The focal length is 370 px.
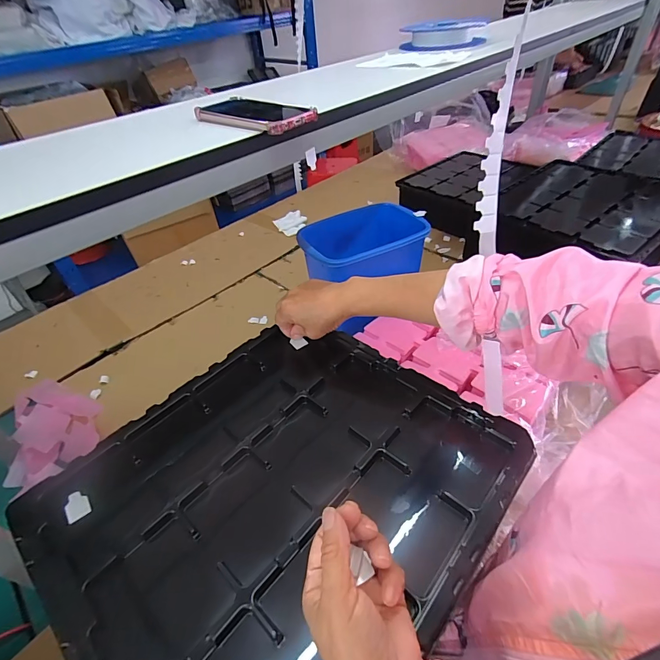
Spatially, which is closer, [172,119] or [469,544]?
[469,544]

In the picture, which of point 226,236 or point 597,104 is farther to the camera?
point 597,104

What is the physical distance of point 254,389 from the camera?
0.439 m

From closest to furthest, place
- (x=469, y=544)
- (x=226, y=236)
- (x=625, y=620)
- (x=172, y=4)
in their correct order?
(x=625, y=620), (x=469, y=544), (x=226, y=236), (x=172, y=4)

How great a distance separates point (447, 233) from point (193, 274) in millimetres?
787

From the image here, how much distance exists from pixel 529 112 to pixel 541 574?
8.073 feet

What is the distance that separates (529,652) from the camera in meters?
0.221

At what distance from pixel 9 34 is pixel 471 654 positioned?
2431 millimetres

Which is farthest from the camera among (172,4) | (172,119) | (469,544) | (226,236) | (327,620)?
(172,4)

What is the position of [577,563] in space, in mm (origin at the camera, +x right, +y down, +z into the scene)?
(134, 127, 198)

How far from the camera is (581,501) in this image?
0.214 meters

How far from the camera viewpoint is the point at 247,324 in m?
0.923

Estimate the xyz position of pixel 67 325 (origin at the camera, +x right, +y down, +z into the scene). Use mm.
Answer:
(-688, -12, 969)

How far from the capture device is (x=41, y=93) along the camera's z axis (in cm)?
190.2

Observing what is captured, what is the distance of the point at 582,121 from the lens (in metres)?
1.565

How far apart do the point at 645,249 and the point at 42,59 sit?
7.922 feet

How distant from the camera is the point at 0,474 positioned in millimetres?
688

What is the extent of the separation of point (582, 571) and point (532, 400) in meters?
0.367

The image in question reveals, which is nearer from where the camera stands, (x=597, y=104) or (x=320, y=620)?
(x=320, y=620)

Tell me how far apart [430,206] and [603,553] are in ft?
3.547

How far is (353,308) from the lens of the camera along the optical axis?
0.407 meters

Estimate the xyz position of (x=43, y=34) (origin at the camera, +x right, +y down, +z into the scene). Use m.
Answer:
(-1.248, -1.283, 1.631)

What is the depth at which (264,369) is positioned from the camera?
1.499 ft
